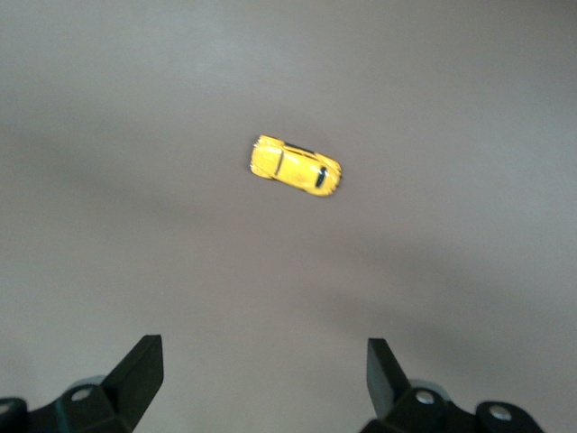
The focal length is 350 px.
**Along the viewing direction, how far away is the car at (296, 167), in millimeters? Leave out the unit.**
394

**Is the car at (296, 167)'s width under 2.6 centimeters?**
no

